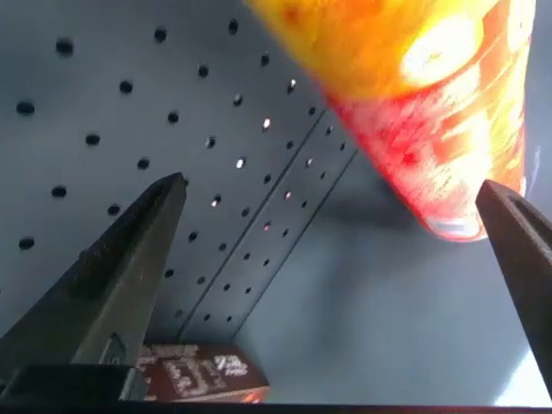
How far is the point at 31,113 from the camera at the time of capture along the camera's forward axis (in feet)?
0.46

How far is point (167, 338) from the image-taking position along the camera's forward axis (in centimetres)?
23.8

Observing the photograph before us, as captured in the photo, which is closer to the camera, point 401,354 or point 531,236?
point 531,236

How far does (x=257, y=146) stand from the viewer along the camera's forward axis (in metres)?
0.21

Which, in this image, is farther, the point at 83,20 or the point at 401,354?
the point at 401,354

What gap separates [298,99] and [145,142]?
0.09m

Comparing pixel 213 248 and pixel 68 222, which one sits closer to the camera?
pixel 68 222

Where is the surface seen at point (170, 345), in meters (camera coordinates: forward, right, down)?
(0.225, -0.062, 0.082)

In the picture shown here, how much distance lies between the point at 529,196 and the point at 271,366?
0.20m

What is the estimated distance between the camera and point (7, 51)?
0.13 meters

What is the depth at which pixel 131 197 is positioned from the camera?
17.9 centimetres

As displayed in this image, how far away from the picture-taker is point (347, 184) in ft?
0.90

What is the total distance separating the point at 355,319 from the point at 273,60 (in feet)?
0.54

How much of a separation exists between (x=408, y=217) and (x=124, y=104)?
0.18 metres

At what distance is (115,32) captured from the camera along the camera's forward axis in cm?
14.3

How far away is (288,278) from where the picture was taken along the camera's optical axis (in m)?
0.28

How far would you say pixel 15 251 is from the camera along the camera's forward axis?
15.7 cm

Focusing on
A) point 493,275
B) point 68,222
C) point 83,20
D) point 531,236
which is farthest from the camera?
point 493,275

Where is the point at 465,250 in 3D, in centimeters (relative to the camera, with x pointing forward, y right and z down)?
(21.8, 11.4, 2.6)

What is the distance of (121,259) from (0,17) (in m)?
0.09

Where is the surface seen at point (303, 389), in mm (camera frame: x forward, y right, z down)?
(244, 18, 119)

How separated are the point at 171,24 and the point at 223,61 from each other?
0.03 m

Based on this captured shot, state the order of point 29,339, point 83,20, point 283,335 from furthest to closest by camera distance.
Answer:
point 283,335
point 83,20
point 29,339
